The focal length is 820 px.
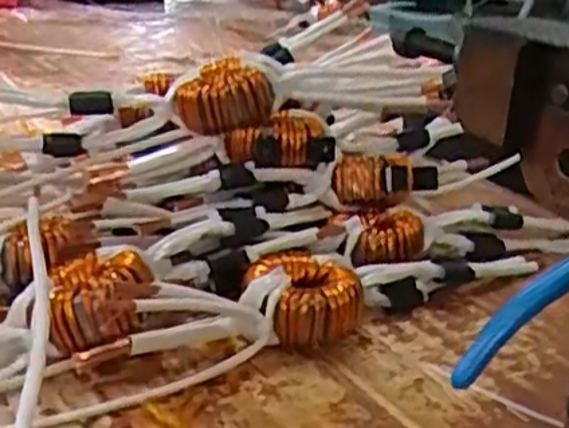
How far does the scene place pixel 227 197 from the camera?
0.61 meters

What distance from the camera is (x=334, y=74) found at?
0.69 meters

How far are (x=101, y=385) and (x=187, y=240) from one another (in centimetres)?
12.6

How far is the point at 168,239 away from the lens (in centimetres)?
56.7

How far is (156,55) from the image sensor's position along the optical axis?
1391 millimetres

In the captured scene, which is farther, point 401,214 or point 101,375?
point 401,214

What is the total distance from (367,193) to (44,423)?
1.036ft

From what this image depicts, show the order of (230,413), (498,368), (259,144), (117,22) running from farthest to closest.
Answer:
(117,22) > (259,144) > (498,368) > (230,413)

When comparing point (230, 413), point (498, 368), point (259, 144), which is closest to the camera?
point (230, 413)

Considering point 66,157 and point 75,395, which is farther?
point 66,157

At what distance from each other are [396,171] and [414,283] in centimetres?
9.4

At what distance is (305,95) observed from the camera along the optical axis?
684 millimetres

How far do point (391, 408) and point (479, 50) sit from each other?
27.9cm

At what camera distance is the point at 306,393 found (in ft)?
1.63

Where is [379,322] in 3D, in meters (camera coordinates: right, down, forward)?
(0.069, 0.079, 0.593)

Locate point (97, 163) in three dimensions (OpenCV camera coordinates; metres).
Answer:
(-0.149, -0.041, 0.659)

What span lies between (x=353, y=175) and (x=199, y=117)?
137 mm

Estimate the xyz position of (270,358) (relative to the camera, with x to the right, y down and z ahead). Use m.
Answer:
(-0.009, 0.094, 0.532)

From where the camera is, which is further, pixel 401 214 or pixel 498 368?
pixel 401 214

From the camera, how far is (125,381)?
0.50m

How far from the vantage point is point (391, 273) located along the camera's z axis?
1.969 feet

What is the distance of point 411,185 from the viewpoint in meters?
0.66

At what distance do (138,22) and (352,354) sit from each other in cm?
131.8
